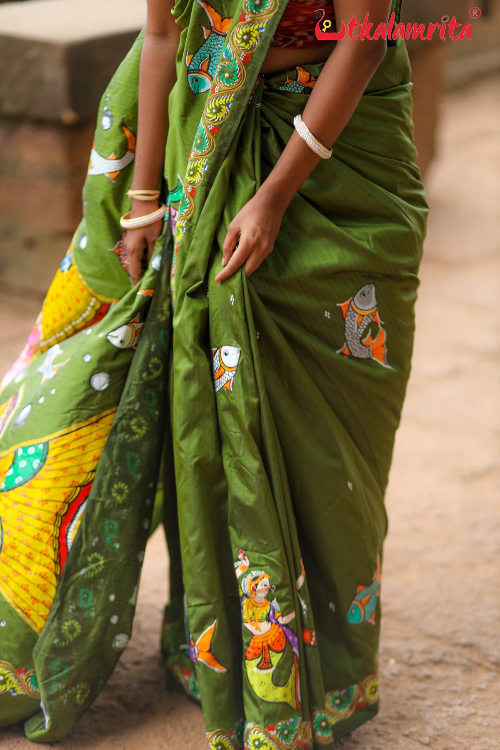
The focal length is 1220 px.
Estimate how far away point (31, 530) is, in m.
1.77
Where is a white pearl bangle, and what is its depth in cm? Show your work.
Pixel: (142, 219)
Edge pixels: (120, 225), (166, 211)
Span in pixels = sqrt((166 - 120)^2 + (225 - 211)^2) = 48 px
Actual span: about 7.0 cm
Depth = focal length * actual span / span in pixels = 1220 * 7.0 / 48 = 177.9 cm
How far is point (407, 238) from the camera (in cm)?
174.8
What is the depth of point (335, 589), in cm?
179.3
